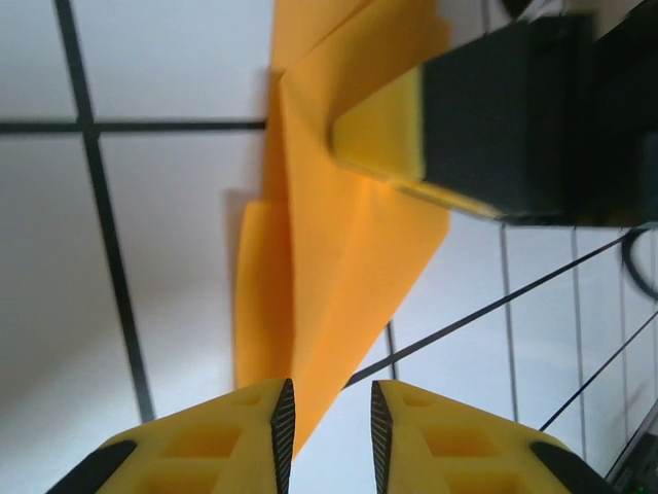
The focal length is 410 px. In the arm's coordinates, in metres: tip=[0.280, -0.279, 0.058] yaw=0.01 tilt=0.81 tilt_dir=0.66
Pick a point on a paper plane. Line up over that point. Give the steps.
Paper plane: at (339, 237)
Going straight down, the gripper lands at: (235, 355)
Gap right in the image ≈ 0.041 m
Gap up in the image ≈ 0.039 m
Image right, in the arm's axes = (cos(yaw), sin(yaw)) = (cos(0.01), sin(0.01)) = (1.000, 0.010)
Image up, in the arm's axes = (-sin(yaw), cos(yaw)) = (-0.010, 1.000)
Move = gap right * image right + gap up * image up = 0.041 * (1.000, 0.010) + 0.039 * (-0.010, 1.000) = (0.041, 0.039) m
New position = tip + move = (0.280, -0.279) + (0.041, 0.039) = (0.321, -0.240) m
Length of the move = sqrt(0.041^2 + 0.039^2) = 0.057 m
Already lined up (within 0.02 m)? 0.057 >= 0.02, so no
